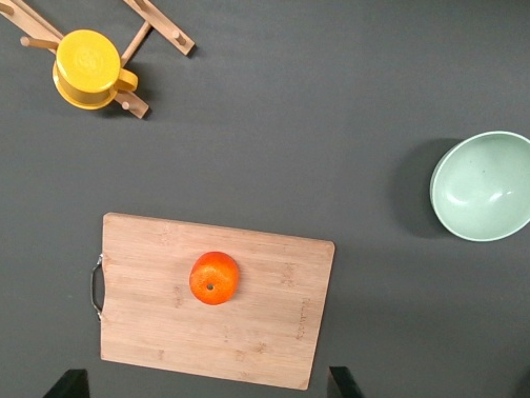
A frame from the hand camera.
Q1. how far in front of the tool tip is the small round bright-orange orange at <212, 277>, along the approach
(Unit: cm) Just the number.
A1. 37

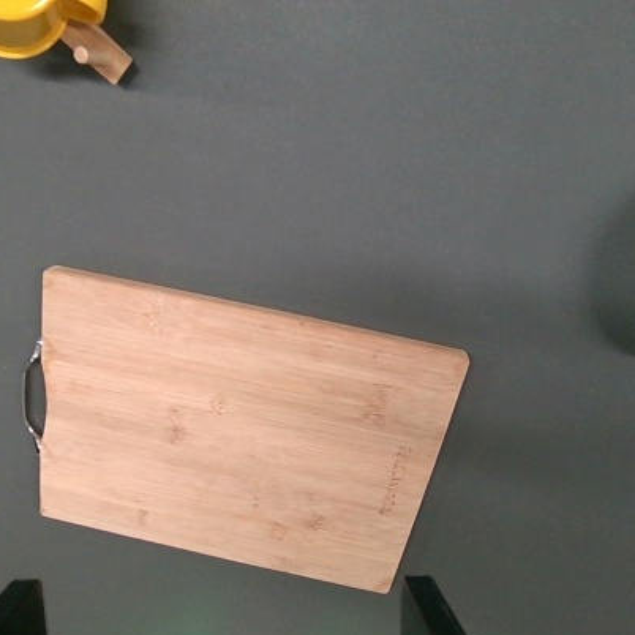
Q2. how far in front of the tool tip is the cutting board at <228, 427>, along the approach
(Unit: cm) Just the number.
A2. 34

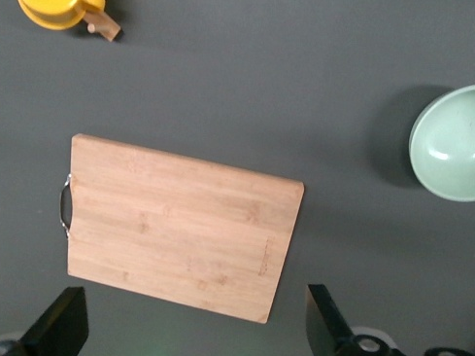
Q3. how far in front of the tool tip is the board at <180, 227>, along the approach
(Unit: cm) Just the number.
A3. 38

